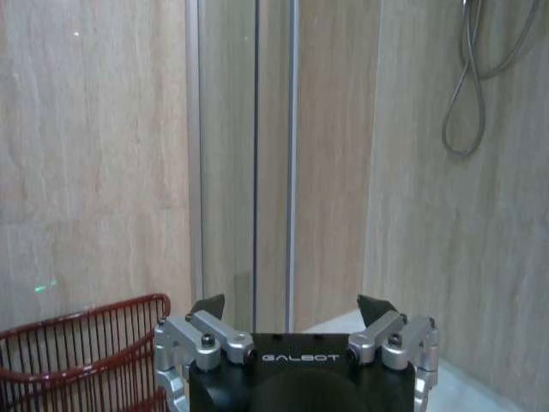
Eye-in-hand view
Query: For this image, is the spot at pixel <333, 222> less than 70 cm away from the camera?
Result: No
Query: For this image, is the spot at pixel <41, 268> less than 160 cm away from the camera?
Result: Yes
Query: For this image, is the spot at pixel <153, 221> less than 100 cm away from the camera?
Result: Yes
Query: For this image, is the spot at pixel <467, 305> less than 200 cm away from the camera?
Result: Yes
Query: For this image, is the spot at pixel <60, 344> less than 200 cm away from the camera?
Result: Yes
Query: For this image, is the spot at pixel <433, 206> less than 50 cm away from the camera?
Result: No
